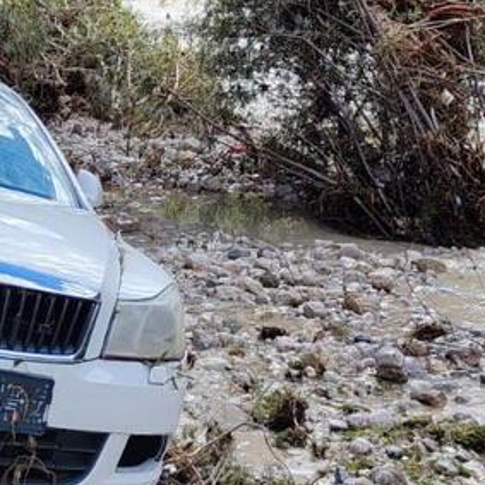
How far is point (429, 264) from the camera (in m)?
9.30
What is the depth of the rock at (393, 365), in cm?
671.9
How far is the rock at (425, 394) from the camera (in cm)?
634.4
